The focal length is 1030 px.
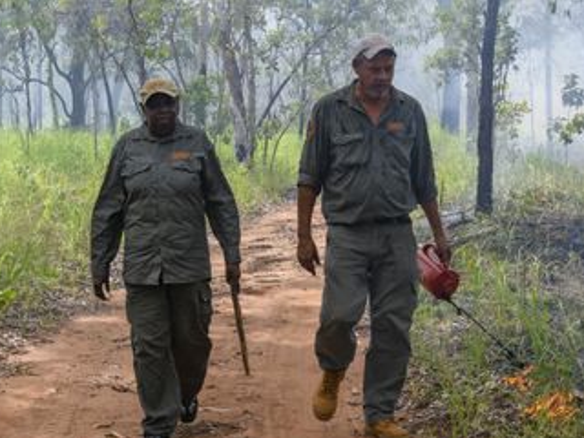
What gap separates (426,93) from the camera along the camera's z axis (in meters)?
73.4

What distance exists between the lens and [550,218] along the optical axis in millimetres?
12843

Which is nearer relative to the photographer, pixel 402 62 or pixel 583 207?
pixel 583 207

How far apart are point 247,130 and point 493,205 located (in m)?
6.71

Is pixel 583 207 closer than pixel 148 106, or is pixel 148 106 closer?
pixel 148 106

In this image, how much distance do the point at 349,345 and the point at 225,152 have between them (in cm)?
1684

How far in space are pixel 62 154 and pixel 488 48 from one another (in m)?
8.55

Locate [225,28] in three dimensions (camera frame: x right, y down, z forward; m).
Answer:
(-1.23, -3.56, 19.29)

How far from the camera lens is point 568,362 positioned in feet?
19.2

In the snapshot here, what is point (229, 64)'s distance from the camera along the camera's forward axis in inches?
753

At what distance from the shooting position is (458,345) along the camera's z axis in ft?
23.5

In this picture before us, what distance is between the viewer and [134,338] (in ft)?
18.8

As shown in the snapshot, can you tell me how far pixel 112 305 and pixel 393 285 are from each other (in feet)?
15.1

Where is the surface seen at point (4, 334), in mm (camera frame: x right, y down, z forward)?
(-2174, 874, 8160)

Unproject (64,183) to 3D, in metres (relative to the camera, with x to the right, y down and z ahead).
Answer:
(-3.08, -0.50, 14.43)

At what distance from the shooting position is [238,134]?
19.5 metres

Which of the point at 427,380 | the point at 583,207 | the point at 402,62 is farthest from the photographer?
the point at 402,62

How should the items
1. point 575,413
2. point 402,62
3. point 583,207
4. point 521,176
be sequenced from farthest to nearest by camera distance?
point 402,62 → point 521,176 → point 583,207 → point 575,413

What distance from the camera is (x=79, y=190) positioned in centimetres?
1355

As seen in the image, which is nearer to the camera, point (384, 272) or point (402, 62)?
point (384, 272)

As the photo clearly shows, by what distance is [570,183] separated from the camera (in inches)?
655

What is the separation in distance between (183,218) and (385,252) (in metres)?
1.12

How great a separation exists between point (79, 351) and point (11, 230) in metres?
2.61
